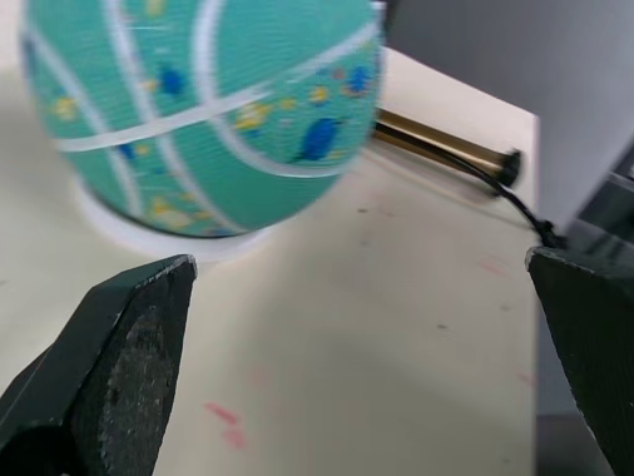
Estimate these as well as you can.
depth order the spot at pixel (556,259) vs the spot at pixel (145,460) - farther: spot at pixel (556,259)
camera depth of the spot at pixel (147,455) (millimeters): 74
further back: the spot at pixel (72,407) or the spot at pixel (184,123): spot at pixel (184,123)
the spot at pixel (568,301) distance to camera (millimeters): 89
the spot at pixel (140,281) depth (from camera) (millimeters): 76
